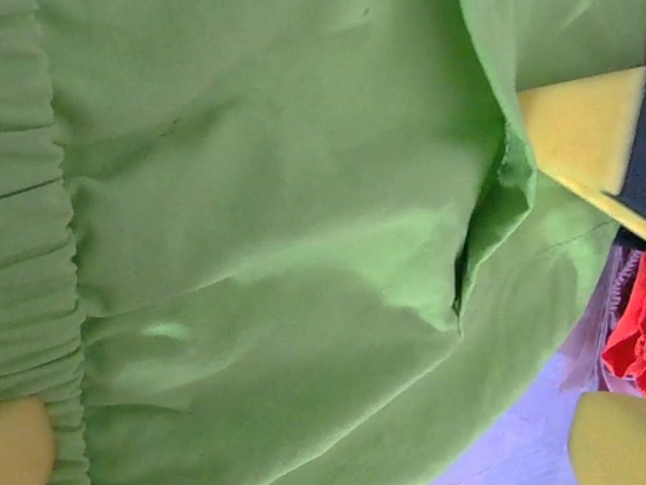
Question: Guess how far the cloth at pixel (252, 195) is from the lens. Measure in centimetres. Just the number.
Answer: 9.9

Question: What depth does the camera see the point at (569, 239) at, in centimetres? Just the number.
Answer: 19.9

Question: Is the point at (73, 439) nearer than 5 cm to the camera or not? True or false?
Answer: false

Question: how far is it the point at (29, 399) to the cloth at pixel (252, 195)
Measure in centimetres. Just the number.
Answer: 4.9

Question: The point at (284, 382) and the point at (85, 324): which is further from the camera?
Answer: point at (284, 382)

